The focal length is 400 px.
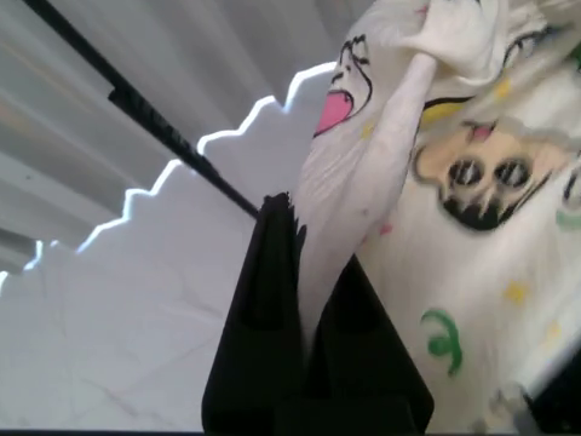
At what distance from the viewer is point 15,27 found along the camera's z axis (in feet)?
3.020

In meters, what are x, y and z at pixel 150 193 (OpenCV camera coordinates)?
(-0.544, -0.096, 1.491)

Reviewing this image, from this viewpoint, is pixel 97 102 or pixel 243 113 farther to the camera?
pixel 243 113

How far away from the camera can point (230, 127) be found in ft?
4.828

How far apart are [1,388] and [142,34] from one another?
136.5 cm

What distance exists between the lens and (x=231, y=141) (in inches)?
57.10

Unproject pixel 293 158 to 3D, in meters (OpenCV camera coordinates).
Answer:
(0.008, -0.198, 1.317)

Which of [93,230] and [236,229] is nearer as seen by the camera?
[236,229]

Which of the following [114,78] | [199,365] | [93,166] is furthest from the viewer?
[93,166]

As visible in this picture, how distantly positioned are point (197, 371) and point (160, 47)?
0.957 meters

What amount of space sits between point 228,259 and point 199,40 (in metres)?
0.680

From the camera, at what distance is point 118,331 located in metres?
1.288

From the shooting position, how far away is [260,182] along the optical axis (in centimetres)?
132.6

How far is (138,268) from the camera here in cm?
136.6

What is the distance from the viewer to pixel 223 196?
1.355 meters

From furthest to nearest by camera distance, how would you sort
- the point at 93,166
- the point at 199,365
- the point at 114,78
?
1. the point at 93,166
2. the point at 199,365
3. the point at 114,78

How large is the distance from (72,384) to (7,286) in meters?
0.617

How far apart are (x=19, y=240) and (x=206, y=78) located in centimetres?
101.6

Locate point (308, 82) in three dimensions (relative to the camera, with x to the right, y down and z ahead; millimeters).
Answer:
(61, -485, 1425)

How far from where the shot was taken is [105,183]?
1.437 m

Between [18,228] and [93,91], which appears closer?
[93,91]

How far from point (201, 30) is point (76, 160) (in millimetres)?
615

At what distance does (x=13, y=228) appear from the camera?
4.643 ft
